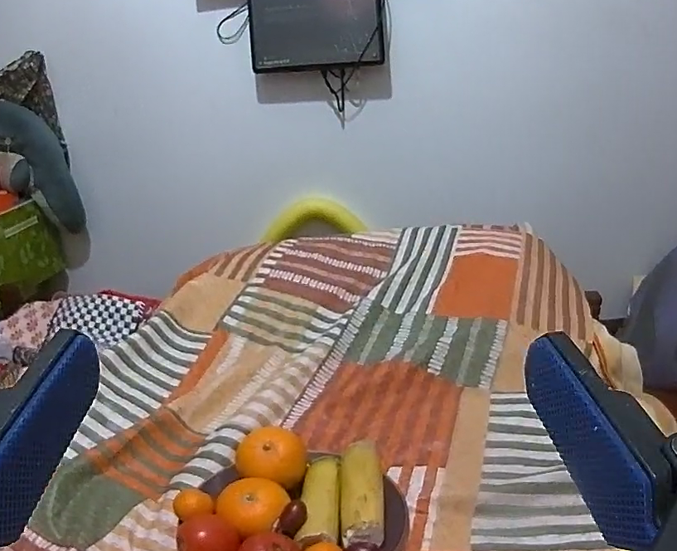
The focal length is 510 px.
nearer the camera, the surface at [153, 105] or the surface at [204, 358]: The surface at [204, 358].
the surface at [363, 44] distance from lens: 4.4ft.
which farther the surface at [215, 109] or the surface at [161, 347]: The surface at [215, 109].
